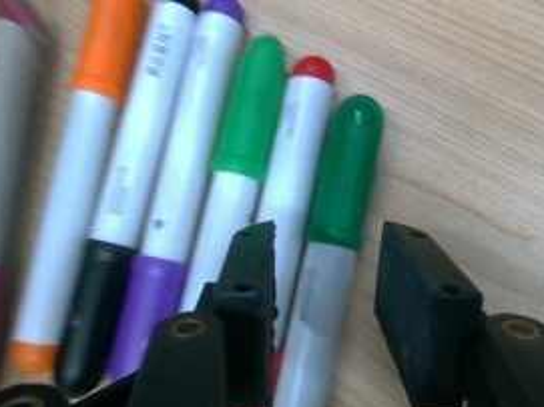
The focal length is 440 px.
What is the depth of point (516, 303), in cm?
13.0
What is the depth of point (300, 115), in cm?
13.2
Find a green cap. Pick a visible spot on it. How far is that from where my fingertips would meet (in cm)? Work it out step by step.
Where the fingertips would meet: at (318, 265), depth ~ 11.2 cm
Green cap: at (354, 135), depth ~ 12.8 cm
Ahead = object depth - fingertip depth = 12.8 - 11.2 = 1.6 cm
Right of the fingertips ~ 1.2 cm
Down from the fingertips ~ -3.7 cm
Straight-line distance = sqrt(ahead**2 + right**2 + down**2) = sqrt(1.6**2 + 1.2**2 + (-3.7)**2) = 4.2 cm
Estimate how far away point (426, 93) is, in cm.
14.2
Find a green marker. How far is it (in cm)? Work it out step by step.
Location: (245, 145)
Opposite edges: (211, 169), (262, 182)
Apparent size = sqrt((262 - 211)**2 + (182 - 169)**2) = 53 px
Real size ~ 1.6 cm
Distance from the camera = focal length * real size / apparent size = 440 * 1.6 / 53 = 13.3 cm
